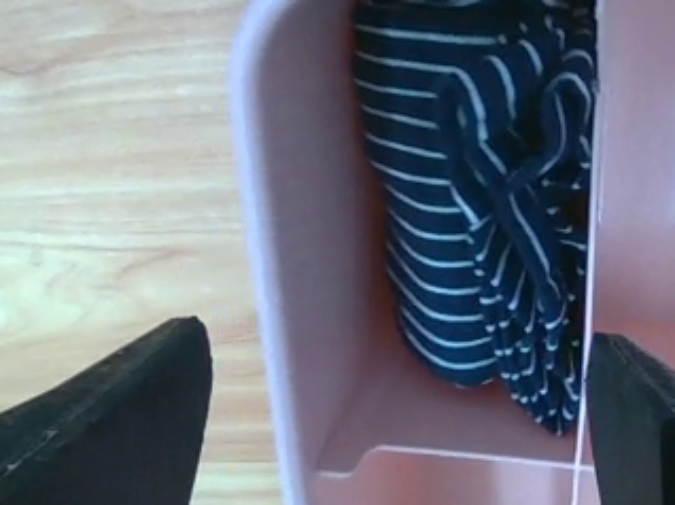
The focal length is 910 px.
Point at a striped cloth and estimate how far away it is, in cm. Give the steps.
Location: (474, 41)
Endpoints: (387, 202), (584, 202)
Span in the image = 584 - 387 = 197 px
Real span ≈ 4.2 cm
Distance from the camera = focal length × real span / span in the image = 910 × 4.2 / 197 = 19.4 cm
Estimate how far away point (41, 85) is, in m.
0.266
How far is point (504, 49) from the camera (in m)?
0.176
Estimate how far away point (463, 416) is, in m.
0.215
